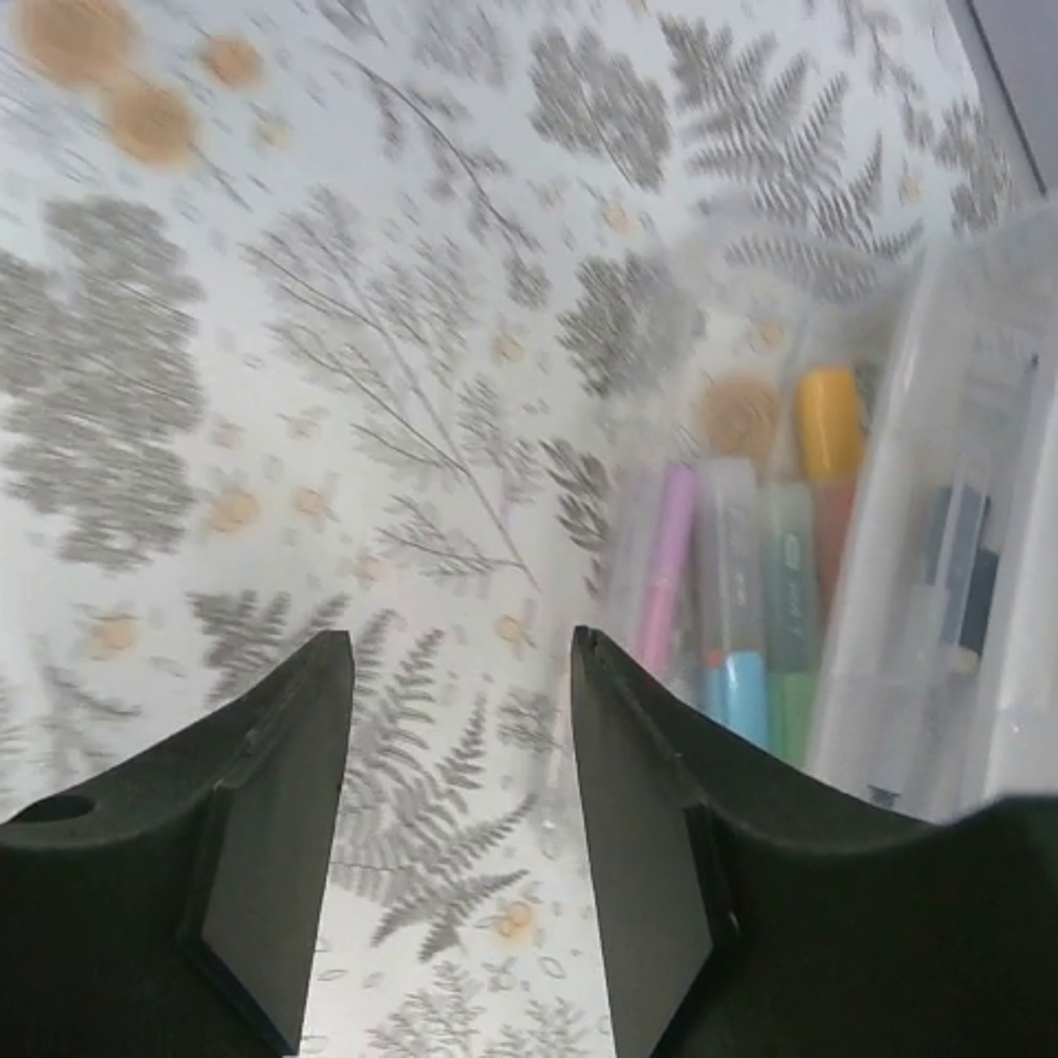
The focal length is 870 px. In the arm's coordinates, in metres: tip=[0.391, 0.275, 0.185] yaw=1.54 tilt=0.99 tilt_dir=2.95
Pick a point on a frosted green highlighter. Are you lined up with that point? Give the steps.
Frosted green highlighter: at (787, 534)
Spot straight below the gripper: (353, 634)
Gap right in the image ~ 0.163 m
Gap up in the image ~ 0.038 m
Image right, in the arm's axes = (cos(yaw), sin(yaw)) = (cos(1.54), sin(1.54)) = (0.031, 1.000)
Image up, in the arm's axes = (-sin(yaw), cos(yaw)) = (-1.000, 0.031)
Move = gap right * image right + gap up * image up = 0.163 * (0.031, 1.000) + 0.038 * (-1.000, 0.031) = (-0.033, 0.164) m
Goal = tip + move = (0.391, 0.275) + (-0.033, 0.164) = (0.358, 0.439) m
Distance to move = sqrt((-0.033)**2 + 0.164**2) = 0.167 m
Lined up (within 0.02 m)? 0.167 >= 0.02, so no
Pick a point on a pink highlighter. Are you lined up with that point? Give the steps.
Pink highlighter: at (679, 486)
Spot straight below the gripper: (353, 634)
Gap right in the image ~ 0.116 m
Gap up in the image ~ 0.055 m
Image right, in the arm's axes = (cos(yaw), sin(yaw)) = (cos(1.54), sin(1.54)) = (0.031, 1.000)
Image up, in the arm's axes = (-sin(yaw), cos(yaw)) = (-1.000, 0.031)
Move = gap right * image right + gap up * image up = 0.116 * (0.031, 1.000) + 0.055 * (-1.000, 0.031) = (-0.051, 0.118) m
Goal = tip + move = (0.391, 0.275) + (-0.051, 0.118) = (0.340, 0.393) m
Distance to move = sqrt((-0.051)**2 + 0.118**2) = 0.129 m
Lined up (within 0.02 m)? 0.129 >= 0.02, so no
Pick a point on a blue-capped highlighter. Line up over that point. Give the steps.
Blue-capped highlighter: at (728, 497)
Spot straight below the gripper: (353, 634)
Gap right in the image ~ 0.139 m
Gap up in the image ~ 0.052 m
Image right, in the arm's axes = (cos(yaw), sin(yaw)) = (cos(1.54), sin(1.54)) = (0.031, 1.000)
Image up, in the arm's axes = (-sin(yaw), cos(yaw)) = (-1.000, 0.031)
Move = gap right * image right + gap up * image up = 0.139 * (0.031, 1.000) + 0.052 * (-1.000, 0.031) = (-0.048, 0.141) m
Goal = tip + move = (0.391, 0.275) + (-0.048, 0.141) = (0.343, 0.416) m
Distance to move = sqrt((-0.048)**2 + 0.141**2) = 0.149 m
Lined up before moving (within 0.02 m)? 0.149 >= 0.02, so no
